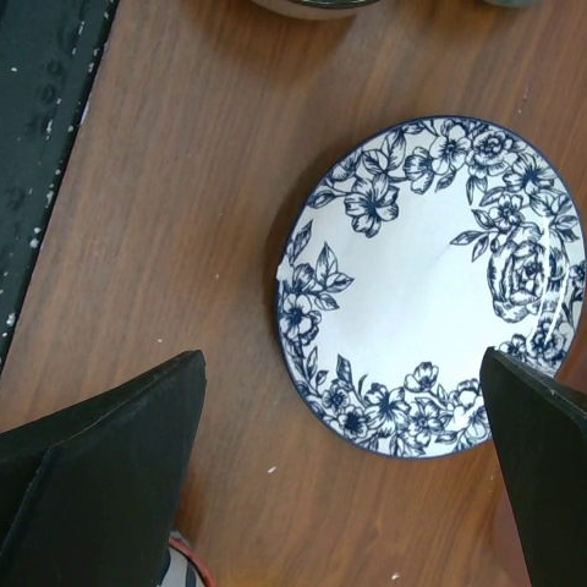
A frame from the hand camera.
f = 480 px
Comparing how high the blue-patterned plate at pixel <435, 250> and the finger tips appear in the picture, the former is higher.
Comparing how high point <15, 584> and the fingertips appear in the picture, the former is lower.
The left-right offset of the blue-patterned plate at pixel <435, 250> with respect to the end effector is 2 inches right.
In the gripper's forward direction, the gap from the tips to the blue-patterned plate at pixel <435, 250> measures 5 inches.
